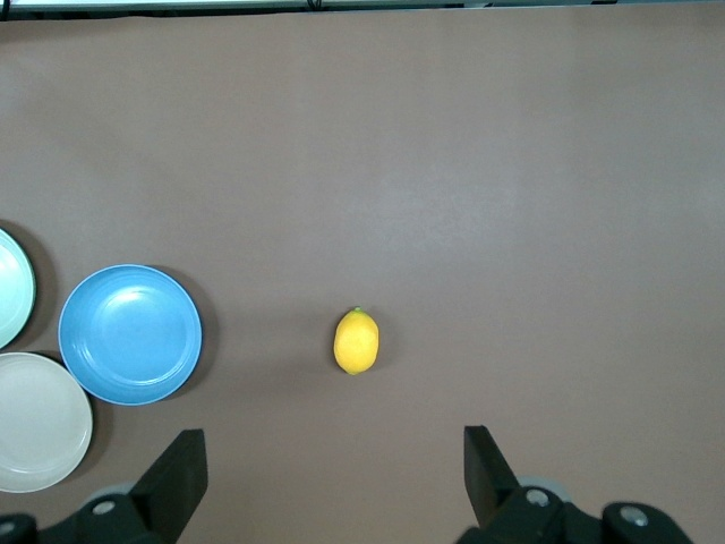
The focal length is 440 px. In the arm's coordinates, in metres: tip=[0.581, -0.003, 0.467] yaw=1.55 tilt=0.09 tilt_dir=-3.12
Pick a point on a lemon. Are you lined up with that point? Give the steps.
Lemon: at (356, 334)
Spot straight below the gripper: (356, 305)
Error right in the image ≈ 0.001 m
Error up in the image ≈ -0.032 m
Image right, in the arm's axes = (cos(yaw), sin(yaw)) = (cos(1.55), sin(1.55)) = (0.021, 1.000)
Image up, in the arm's axes = (-sin(yaw), cos(yaw)) = (-1.000, 0.021)
Move = error right × image right + error up × image up = 0.001 × (0.021, 1.000) + (-0.032) × (-1.000, 0.021) = (0.032, 0.000) m
New position = tip + move = (0.581, -0.003) + (0.032, 0.000) = (0.613, -0.003) m
Length of the move = √(0.032² + 0.000²) = 0.032 m
Lined up (within 0.02 m)? 0.032 ≥ 0.02, so no
